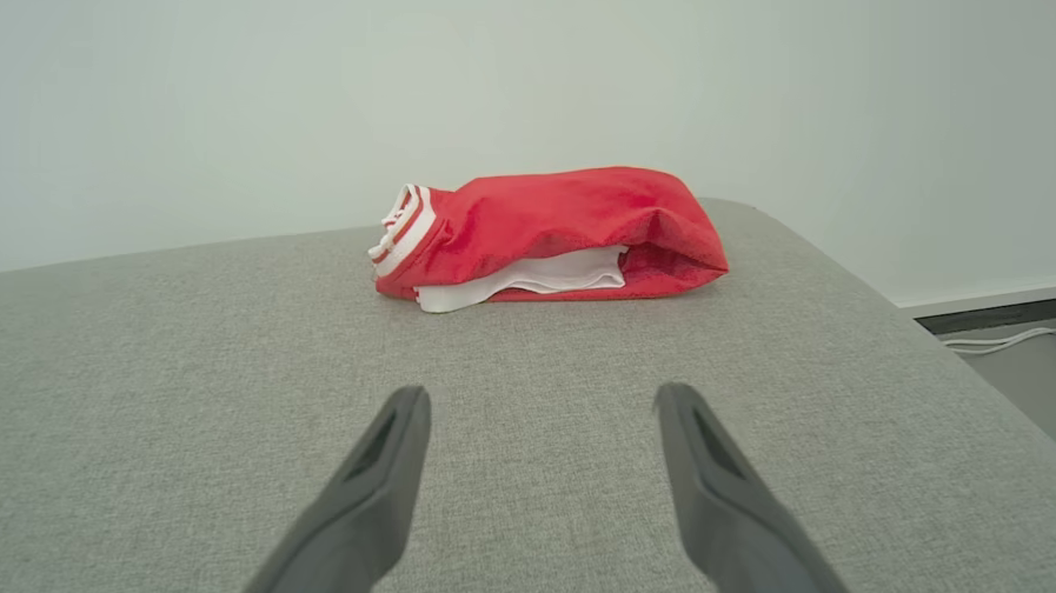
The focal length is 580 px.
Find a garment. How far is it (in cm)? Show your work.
Pixel: (478, 230)
Endpoints: (372, 248), (714, 227)
Span in the image = sqrt((714 - 372)**2 + (248 - 227)**2) = 343 px
Real span ~ 19.3 cm
Distance = focal length * real span / span in the image = 580 * 19.3 / 343 = 32.6 cm
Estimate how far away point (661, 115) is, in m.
0.62
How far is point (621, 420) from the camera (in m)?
0.26
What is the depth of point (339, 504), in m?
0.08
